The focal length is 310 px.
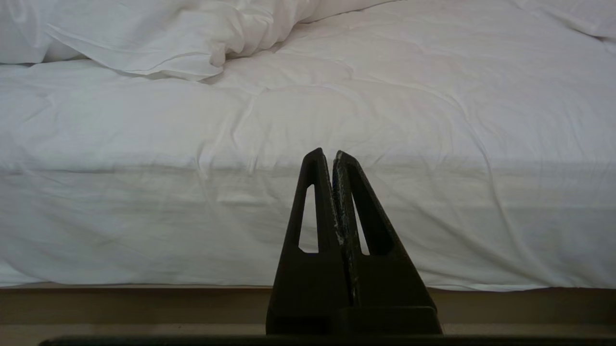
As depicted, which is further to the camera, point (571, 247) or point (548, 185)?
point (571, 247)

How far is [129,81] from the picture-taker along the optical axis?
1.647ft

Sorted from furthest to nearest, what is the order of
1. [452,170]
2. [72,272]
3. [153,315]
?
[153,315] → [72,272] → [452,170]

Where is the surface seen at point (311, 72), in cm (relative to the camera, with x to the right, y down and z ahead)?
(0.5, -17.3, 52.9)

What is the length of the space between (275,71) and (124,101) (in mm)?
236

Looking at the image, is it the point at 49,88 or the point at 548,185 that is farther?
the point at 49,88

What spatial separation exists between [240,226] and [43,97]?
36.3cm

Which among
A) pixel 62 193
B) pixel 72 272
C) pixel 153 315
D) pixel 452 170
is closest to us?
pixel 452 170

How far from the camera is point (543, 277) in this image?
1.509 ft

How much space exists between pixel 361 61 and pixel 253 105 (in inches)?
9.57

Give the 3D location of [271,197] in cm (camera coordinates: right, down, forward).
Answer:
(-4.7, 2.9, 40.4)

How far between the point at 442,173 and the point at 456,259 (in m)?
0.15

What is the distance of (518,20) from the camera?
29.93 inches

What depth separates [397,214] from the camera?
410mm

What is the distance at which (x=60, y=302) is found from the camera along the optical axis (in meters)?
0.76

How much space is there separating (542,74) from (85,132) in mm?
697

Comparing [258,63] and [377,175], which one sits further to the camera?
[258,63]

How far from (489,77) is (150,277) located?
62.6 centimetres

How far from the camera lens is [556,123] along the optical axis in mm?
415

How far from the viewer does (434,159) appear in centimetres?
38.5

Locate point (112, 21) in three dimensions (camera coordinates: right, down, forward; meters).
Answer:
(-0.318, -0.251, 0.505)

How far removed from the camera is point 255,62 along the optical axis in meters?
0.56

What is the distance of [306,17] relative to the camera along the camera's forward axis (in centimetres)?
70.1
